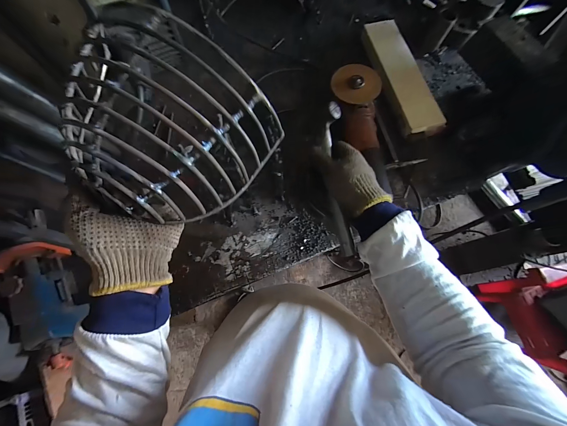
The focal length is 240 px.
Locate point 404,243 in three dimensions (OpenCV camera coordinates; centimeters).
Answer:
(15.3, 3.8, 30.9)

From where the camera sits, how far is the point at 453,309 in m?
0.280

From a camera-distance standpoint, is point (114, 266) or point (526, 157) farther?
point (526, 157)

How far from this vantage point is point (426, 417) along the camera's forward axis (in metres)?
0.185

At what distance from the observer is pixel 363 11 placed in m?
0.637

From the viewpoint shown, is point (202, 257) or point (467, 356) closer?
point (467, 356)

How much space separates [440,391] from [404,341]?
0.197 ft

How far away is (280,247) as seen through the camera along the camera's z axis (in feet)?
1.499

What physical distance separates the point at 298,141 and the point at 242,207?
0.196m

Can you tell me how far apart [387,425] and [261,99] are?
0.299m

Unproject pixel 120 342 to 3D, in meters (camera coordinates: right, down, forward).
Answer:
(-0.159, 0.126, 0.239)

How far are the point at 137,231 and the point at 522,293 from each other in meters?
1.550

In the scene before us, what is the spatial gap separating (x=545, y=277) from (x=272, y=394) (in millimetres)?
1420

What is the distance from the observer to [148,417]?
0.252 m

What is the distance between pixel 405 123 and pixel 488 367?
0.444m

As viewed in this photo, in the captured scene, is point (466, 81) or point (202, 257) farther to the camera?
point (466, 81)

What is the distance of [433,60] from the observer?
0.608m

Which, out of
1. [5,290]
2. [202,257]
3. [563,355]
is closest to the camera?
[202,257]

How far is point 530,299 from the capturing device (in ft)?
3.561

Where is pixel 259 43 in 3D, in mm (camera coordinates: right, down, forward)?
(-60, -415, 602)

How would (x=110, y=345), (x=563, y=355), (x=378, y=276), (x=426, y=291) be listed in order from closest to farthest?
(x=110, y=345) < (x=426, y=291) < (x=378, y=276) < (x=563, y=355)

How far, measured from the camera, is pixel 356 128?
1.569 feet

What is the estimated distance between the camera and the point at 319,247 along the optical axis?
0.461m
